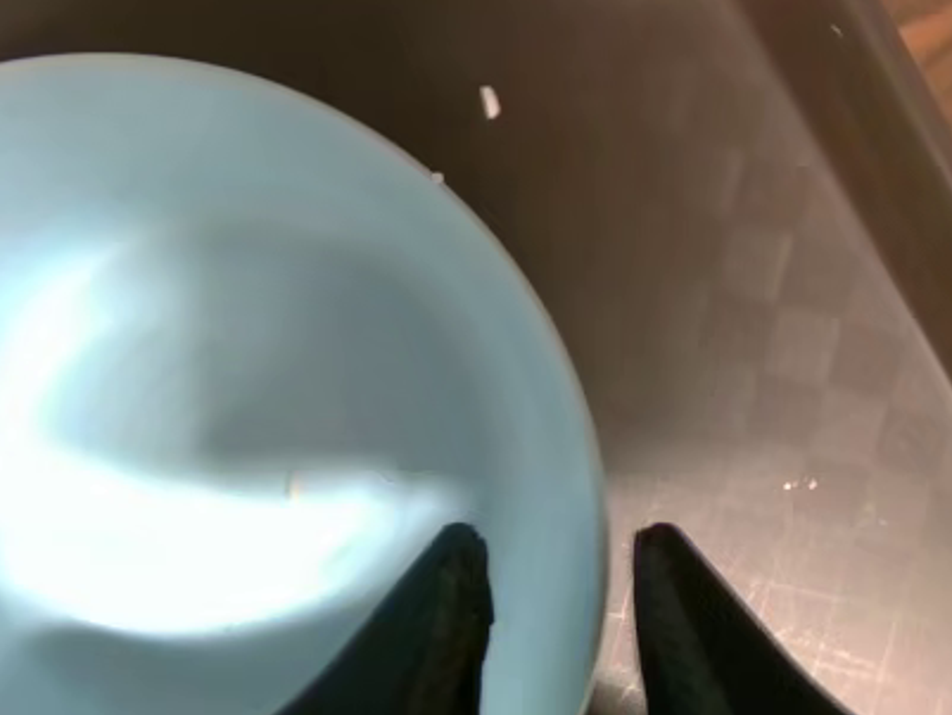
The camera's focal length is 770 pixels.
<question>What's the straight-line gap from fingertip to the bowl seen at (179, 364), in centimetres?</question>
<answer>6.7 cm</answer>
